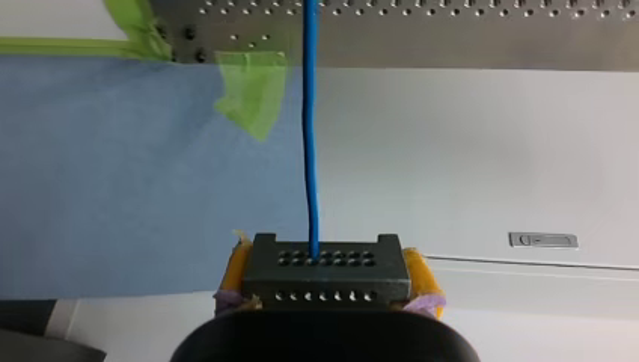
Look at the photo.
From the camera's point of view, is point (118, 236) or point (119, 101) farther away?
point (118, 236)
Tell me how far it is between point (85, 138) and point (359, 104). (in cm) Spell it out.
fifty-three centimetres
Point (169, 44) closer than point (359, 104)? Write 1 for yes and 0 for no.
1
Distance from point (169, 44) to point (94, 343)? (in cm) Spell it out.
seventy-nine centimetres
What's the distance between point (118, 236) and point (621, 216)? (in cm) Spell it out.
eighty-seven centimetres
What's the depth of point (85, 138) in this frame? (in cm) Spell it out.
sixty centimetres
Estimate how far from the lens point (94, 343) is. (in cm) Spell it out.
ninety-eight centimetres
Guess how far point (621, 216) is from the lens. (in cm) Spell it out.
eighty-two centimetres
